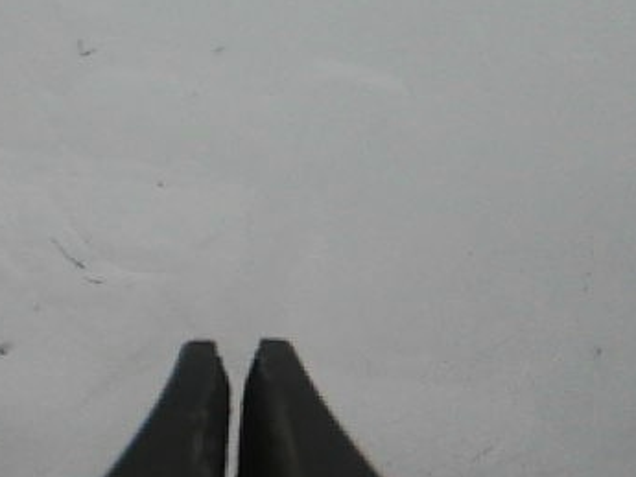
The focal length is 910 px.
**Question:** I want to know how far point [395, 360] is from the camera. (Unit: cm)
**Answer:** 25.7 cm

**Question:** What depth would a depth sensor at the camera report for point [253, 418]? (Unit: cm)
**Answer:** 9.6 cm

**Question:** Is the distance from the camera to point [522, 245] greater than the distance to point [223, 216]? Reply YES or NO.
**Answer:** YES

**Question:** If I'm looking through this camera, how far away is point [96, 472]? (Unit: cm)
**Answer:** 23.4 cm

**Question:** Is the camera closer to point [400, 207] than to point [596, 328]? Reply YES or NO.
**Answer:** YES

